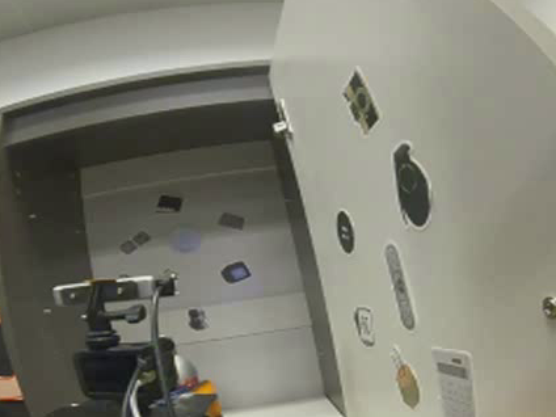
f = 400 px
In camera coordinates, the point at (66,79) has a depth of 110.3 cm.
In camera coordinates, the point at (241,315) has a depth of 74.1 cm.
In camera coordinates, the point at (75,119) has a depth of 48.8 cm.
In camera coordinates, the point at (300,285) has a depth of 77.8 cm.
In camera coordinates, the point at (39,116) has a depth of 47.4 cm.
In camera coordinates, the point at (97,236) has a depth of 72.6 cm.
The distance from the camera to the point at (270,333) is 74.0 cm.
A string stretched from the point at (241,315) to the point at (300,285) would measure 13.6 cm.
